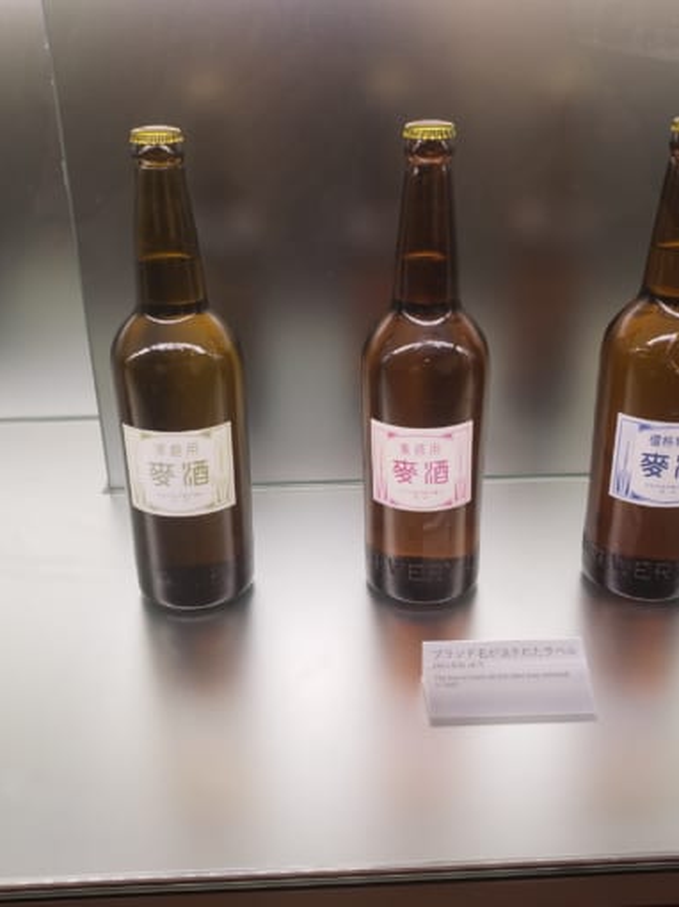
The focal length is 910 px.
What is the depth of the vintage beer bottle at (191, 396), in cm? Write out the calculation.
Opposite edges: (146, 125), (207, 610)
Physical size ≈ 29.6 cm
Apparent size = √((207 − 146)² + (610 − 125)²) = 489 px
Depth = focal length × physical size / apparent size = 910 × 29.6 / 489 = 55.1 cm
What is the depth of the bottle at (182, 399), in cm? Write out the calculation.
Opposite edges: (145, 125), (206, 609)
Physical size ≈ 29.5 cm
Apparent size = √((206 − 145)² + (609 − 125)²) = 488 px
Depth = focal length × physical size / apparent size = 910 × 29.5 / 488 = 55.0 cm
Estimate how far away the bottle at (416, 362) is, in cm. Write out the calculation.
Opposite edges: (425, 118), (422, 607)
Physical size ≈ 29.8 cm
Apparent size = √((425 − 422)² + (607 − 118)²) = 489 px
Depth = focal length × physical size / apparent size = 910 × 29.8 / 489 = 55.5 cm
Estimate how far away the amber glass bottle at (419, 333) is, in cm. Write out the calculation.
Opposite edges: (425, 120), (425, 607)
Physical size ≈ 29.7 cm
Apparent size = 607 − 120 = 487 px
Depth = focal length × physical size / apparent size = 910 × 29.7 / 487 = 55.5 cm
